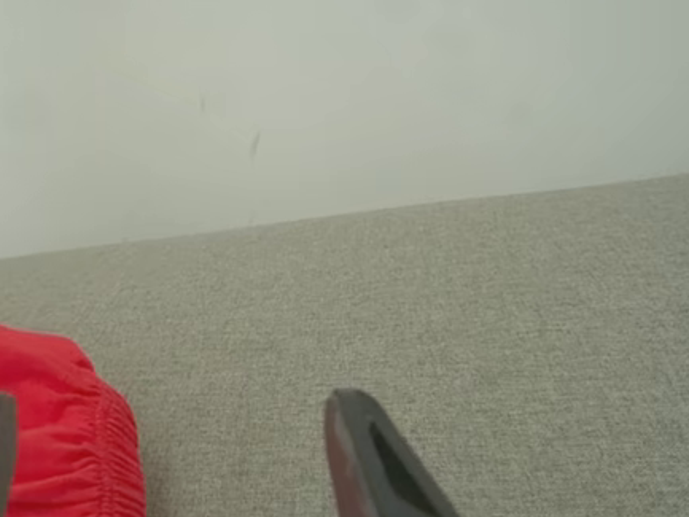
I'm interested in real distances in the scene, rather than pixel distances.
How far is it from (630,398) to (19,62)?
46.8 centimetres

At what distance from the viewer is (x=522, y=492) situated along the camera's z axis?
0.708 ft

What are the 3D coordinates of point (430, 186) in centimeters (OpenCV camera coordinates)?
(5.7, -4.7, 57.2)

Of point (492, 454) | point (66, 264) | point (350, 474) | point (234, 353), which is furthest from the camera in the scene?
point (66, 264)

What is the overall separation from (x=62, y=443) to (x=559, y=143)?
445 millimetres

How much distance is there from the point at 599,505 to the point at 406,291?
13.1cm

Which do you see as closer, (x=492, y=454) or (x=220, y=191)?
(x=492, y=454)

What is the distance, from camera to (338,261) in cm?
36.2

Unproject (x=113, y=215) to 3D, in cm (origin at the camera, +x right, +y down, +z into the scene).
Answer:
(-17.5, -3.5, 58.8)

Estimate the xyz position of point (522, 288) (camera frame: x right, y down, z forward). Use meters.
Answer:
(0.067, 0.013, 0.316)

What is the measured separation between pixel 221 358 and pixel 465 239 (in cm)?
13.4

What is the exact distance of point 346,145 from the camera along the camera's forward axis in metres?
0.564

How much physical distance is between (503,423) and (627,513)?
0.150 ft

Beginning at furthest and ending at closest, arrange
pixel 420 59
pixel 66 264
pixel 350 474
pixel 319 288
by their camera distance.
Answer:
pixel 420 59 > pixel 66 264 > pixel 319 288 > pixel 350 474

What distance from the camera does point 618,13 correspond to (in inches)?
20.72

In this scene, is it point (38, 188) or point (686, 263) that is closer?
point (686, 263)

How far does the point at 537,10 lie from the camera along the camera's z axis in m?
0.527

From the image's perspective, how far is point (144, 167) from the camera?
1.883ft

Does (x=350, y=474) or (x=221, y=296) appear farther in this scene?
(x=221, y=296)

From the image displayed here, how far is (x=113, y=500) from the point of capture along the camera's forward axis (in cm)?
17.2

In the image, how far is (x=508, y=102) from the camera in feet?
1.802

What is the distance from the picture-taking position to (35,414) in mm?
191

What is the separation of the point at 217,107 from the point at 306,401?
34.0 centimetres
